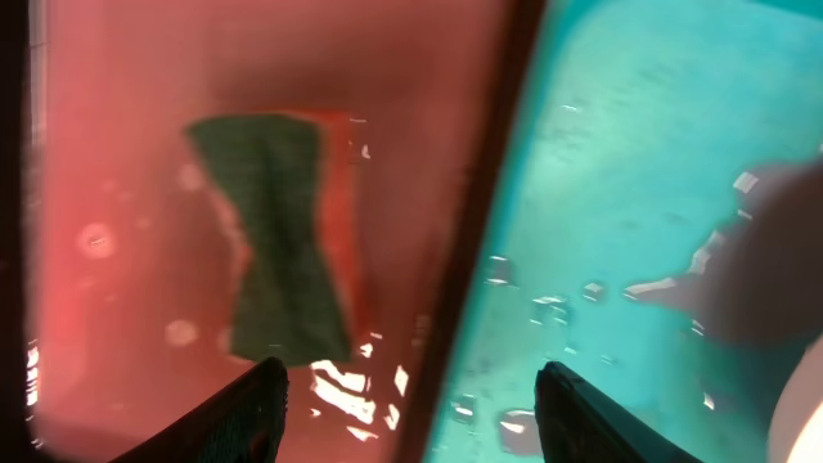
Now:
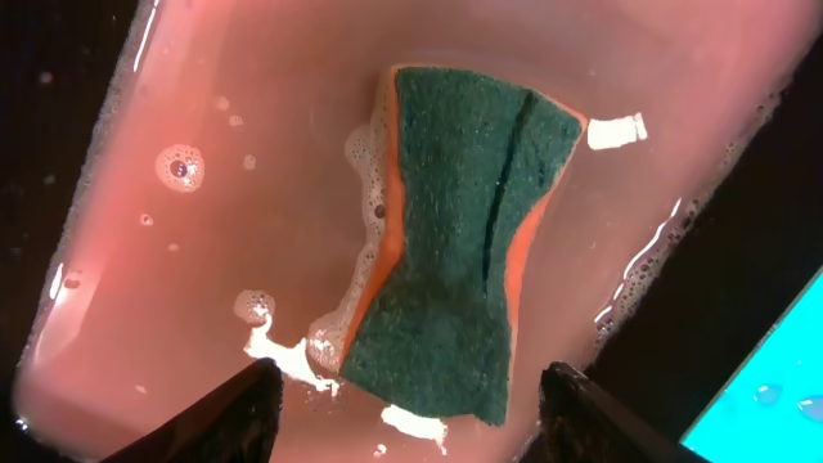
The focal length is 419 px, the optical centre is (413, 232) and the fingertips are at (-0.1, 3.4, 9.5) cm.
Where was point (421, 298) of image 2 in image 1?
[256, 282]
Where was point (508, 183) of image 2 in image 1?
[277, 184]
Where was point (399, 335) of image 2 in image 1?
[251, 314]
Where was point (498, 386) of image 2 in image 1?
[335, 333]
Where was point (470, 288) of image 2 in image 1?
[286, 267]
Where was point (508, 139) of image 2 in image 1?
[256, 154]
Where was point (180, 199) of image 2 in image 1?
[103, 262]
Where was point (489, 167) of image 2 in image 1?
[256, 177]
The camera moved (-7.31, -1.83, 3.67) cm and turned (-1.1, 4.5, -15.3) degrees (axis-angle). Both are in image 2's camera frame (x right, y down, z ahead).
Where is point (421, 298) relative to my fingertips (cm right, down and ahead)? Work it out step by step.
In image 1: (256, 282)
Lens distortion: small
Corrected for the turn = (256, 282) rotated by (1.1, -4.5, 15.3) degrees = (211, 226)
Parallax in x = 211 - 421 = -210 px
Pixels from centre = 211 - 413 = -202 px
Depth = (focal length * move right - pixels from centre * move ahead) / parallax = (419 * (-7.31) - (-202) * 3.67) / (-210) = (-3062.89 - (-741.34)) / (-210) = -2321.55 / (-210) = 11.1 cm
Right of the camera = (x - centre x) * depth / focal length = (421 - 413) * 11.1 / 419 = 0.2 cm
Down from the camera = (y - centre y) * depth / focal length = (298 - 232) * 11.1 / 419 = 1.7 cm
Offset = (right, down, depth) - fingertips = (0.2, 1.7, 11.1) - (-0.1, 3.4, 9.5) = (0.3, -1.7, 1.6) cm
Would the fingertips close on that exact spot? no
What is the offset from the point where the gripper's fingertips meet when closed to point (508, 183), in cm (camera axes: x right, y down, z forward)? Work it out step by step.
In image 1: (277, 184)
Lens distortion: small
Corrected for the turn = (277, 184) rotated by (1.1, -4.5, 15.3) degrees = (259, 135)
Parallax in x = 259 - 508 = -249 px
Pixels from centre = 259 - 413 = -154 px
Depth = (focal length * move right - pixels from centre * move ahead) / parallax = (419 * (-7.31) - (-154) * 3.67) / (-249) = (-3062.89 - (-565.18)) / (-249) = -2497.71 / (-249) = 10.0 cm
Right of the camera = (x - centre x) * depth / focal length = (508 - 413) * 10.0 / 419 = 2.3 cm
Down from the camera = (y - centre y) * depth / focal length = (183 - 232) * 10.0 / 419 = -1.2 cm
Offset = (right, down, depth) - fingertips = (2.3, -1.2, 10.0) - (-0.1, 3.4, 9.5) = (2.4, -4.6, 0.5) cm
Would the fingertips close on that exact spot? no
